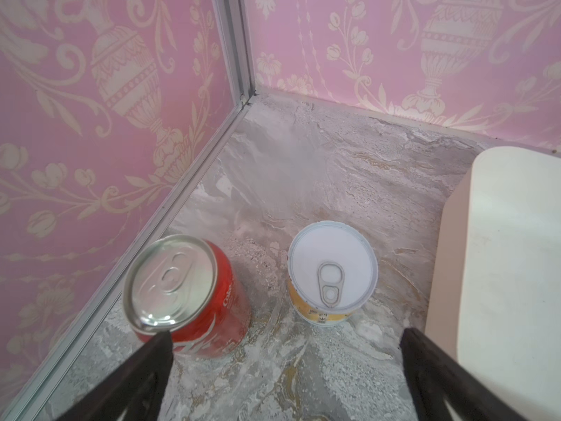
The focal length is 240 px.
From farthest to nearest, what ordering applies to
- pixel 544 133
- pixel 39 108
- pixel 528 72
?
1. pixel 544 133
2. pixel 528 72
3. pixel 39 108

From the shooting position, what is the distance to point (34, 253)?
0.229 metres

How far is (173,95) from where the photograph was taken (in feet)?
1.076

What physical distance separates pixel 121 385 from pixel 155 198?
0.320m

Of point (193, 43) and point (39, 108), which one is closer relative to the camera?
point (39, 108)

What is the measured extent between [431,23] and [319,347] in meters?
0.389

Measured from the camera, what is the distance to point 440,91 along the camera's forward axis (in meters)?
0.351

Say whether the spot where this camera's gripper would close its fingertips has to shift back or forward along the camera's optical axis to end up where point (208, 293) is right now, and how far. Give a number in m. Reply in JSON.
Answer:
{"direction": "forward", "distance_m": 0.040}

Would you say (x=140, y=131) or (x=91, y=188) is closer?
(x=91, y=188)

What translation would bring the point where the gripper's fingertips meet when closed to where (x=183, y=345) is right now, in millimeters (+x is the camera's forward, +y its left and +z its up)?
(39, 57, -21)

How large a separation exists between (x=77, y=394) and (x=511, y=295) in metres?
0.412

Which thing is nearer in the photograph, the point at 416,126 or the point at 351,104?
the point at 416,126

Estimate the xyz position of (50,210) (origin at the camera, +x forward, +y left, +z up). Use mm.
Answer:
(231, 218, 0)

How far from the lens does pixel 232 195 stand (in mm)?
312

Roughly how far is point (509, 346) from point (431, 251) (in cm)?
9.7

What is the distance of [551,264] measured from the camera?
24.4cm

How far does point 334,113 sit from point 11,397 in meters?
0.497

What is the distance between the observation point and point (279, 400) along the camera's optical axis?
0.660 feet

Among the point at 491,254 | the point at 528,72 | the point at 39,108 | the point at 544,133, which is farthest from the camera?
the point at 544,133

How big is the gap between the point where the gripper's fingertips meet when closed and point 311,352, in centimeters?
14.4

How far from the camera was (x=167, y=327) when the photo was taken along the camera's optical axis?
0.417 ft

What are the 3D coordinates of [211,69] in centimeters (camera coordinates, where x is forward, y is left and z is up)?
(38.7, 11.2, 21.6)

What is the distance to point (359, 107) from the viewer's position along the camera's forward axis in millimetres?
418

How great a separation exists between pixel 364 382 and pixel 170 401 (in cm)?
16.5

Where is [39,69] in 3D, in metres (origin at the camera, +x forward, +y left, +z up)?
(0.195, 0.195, 0.107)

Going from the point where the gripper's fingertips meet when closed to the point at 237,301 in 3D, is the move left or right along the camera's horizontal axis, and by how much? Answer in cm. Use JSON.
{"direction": "left", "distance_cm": 3.3}

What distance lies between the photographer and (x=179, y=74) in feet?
1.079
